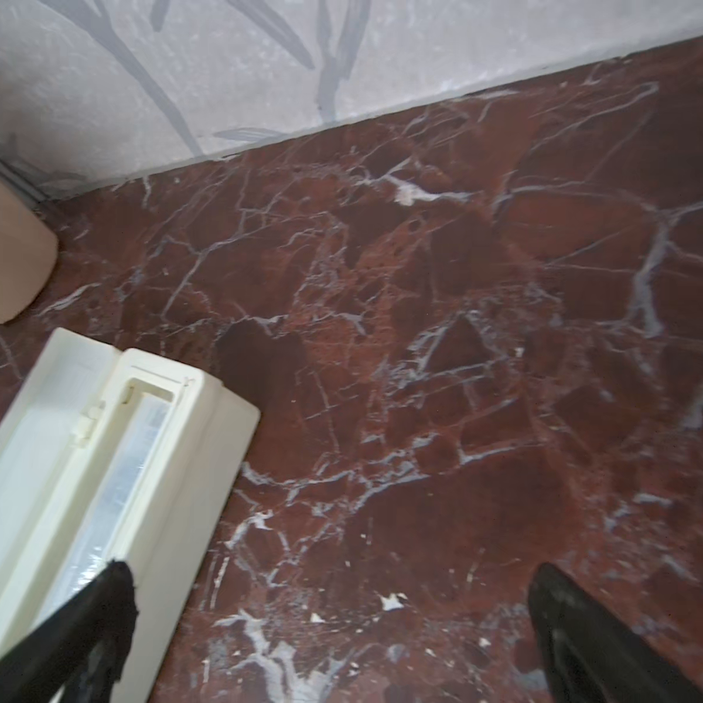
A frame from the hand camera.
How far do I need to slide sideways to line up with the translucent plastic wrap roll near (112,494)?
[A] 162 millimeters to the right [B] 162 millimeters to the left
B
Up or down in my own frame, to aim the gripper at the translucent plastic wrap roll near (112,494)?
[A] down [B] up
A
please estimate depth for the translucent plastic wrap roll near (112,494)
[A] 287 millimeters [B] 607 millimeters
A
